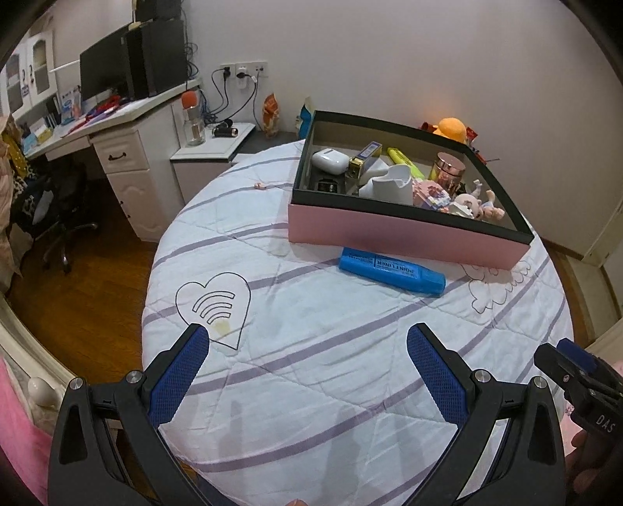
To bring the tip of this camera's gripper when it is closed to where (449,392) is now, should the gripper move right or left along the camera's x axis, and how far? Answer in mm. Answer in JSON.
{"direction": "right", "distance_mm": 52}

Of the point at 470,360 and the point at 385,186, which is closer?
the point at 470,360

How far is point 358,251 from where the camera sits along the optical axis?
0.213m

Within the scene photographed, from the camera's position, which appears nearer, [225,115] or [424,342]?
[424,342]

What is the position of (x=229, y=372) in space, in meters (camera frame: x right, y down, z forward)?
(-0.053, 0.080, 0.146)

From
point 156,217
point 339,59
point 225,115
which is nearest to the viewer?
point 339,59

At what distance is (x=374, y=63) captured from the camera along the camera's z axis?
2.616 feet

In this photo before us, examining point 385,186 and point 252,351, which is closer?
point 252,351

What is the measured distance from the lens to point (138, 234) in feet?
3.533

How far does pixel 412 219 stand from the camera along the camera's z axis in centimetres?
19.3

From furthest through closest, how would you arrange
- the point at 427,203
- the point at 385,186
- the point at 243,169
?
the point at 243,169 → the point at 427,203 → the point at 385,186

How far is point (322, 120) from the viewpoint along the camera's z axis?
33.9cm

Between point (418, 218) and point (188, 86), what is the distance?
1.201 m

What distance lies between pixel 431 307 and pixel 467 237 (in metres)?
0.079

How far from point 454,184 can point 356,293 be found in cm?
22.2

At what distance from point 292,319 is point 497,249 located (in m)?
0.228

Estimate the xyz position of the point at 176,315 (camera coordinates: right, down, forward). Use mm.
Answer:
(-103, 48, 169)

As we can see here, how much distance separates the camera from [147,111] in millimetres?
663

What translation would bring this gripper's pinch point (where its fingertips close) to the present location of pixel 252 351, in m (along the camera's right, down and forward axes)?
(-0.037, 0.033, 0.027)

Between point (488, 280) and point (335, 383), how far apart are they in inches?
8.05

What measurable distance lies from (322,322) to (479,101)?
1357mm

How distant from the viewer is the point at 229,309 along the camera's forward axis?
177 millimetres

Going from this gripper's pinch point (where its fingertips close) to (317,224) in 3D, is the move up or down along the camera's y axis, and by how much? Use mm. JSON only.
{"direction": "up", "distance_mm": 62}

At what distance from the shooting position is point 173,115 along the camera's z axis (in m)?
0.807

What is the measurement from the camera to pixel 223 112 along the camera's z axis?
1055 millimetres

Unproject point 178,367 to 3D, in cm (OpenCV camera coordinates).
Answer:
(-4.9, 4.3, 7.6)

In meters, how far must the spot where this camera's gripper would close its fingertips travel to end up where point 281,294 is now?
0.062
